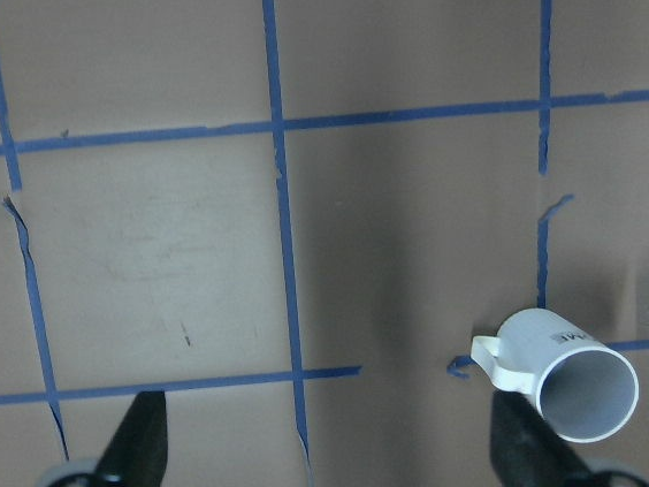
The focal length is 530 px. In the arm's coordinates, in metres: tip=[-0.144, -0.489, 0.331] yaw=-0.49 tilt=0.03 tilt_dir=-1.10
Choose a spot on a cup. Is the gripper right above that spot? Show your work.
Cup: pixel (578, 382)
Spot straight below the gripper: (290, 227)
Offset right in the picture ≈ 0.254 m
Offset up in the picture ≈ -0.142 m
Picture right, in the arm's axes = (cos(yaw), sin(yaw)) = (cos(-0.49), sin(-0.49)) = (0.882, -0.471)
Picture up, in the arm's axes = (-sin(yaw), cos(yaw)) = (0.471, 0.882)
Move = offset right · picture right + offset up · picture up = 0.254 · (0.882, -0.471) + (-0.142) · (0.471, 0.882) = (0.157, -0.245) m
Goal = tip + move = (-0.144, -0.489) + (0.157, -0.245) = (0.013, -0.734) m
Distance to move = √(0.157² + (-0.245)²) = 0.291 m
Lined up (within 0.02 m)? 0.291 ≥ 0.02, so no
